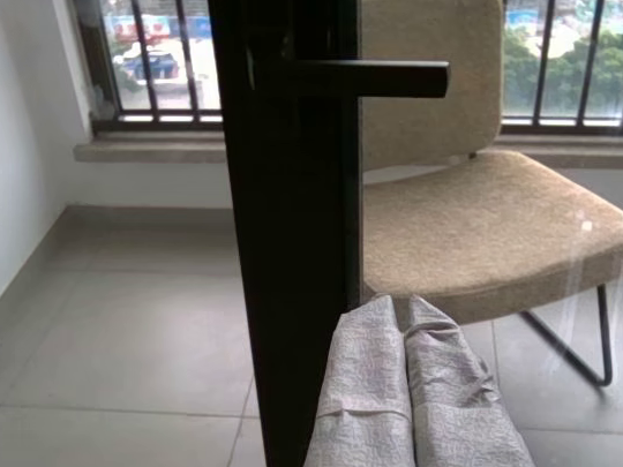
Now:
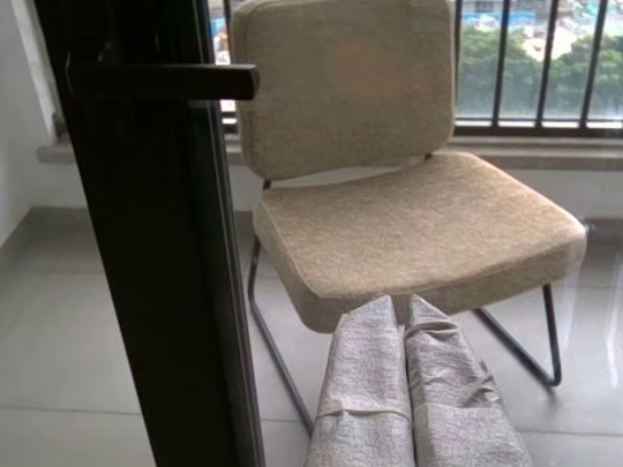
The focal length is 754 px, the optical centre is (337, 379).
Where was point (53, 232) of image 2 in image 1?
[89, 230]
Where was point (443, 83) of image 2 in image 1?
[492, 81]
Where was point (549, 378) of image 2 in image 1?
[599, 378]
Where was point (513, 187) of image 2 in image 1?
[566, 186]
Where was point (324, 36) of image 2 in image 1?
[376, 34]
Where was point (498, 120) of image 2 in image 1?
[539, 118]
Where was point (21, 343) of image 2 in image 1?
[64, 342]
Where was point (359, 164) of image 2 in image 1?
[407, 162]
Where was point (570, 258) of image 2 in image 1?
out of view
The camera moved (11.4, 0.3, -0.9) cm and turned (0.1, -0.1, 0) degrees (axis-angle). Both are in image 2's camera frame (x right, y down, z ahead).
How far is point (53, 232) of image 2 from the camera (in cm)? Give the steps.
In image 1: (89, 230)
Lens distortion: small
Corrected for the turn = (89, 230) rotated by (-0.1, 0.1, 0) degrees = (91, 231)
Parallax in x = 91 - 53 = 38 px
Pixels from centre = 91 - 337 = -246 px
Depth = (focal length * move right - pixels from centre * move ahead) / parallax = (754 * 11.4 - (-246) * (-0.9)) / 38 = (8595.6 - 221.4) / 38 = 8374.2 / 38 = 220.4 cm
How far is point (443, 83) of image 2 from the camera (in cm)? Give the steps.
In image 1: (492, 81)
Lens distortion: small
Corrected for the turn = (492, 81) rotated by (-0.1, 0.1, 0) degrees = (493, 82)
Parallax in x = 493 - 443 = 50 px
Pixels from centre = 493 - 337 = 156 px
Depth = (focal length * move right - pixels from centre * move ahead) / parallax = (754 * 11.4 - 156 * (-0.9)) / 50 = (8595.6 - (-140.4)) / 50 = 8736 / 50 = 174.7 cm
